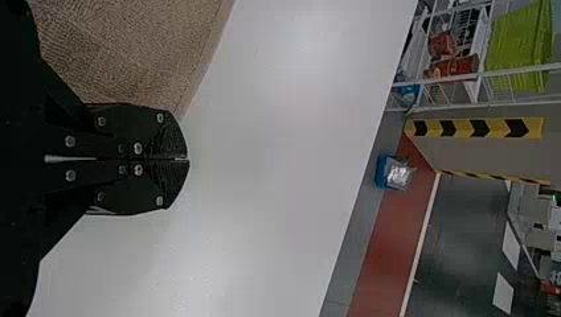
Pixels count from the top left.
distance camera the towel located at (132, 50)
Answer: 0.2 m
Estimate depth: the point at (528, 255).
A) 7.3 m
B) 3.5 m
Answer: A
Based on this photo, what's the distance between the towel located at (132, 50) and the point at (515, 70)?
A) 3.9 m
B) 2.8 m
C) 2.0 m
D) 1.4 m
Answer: D
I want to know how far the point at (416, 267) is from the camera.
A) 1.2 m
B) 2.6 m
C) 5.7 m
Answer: B
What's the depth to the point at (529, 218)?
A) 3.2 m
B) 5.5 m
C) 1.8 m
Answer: B
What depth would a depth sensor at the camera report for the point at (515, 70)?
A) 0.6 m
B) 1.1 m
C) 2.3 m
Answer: B
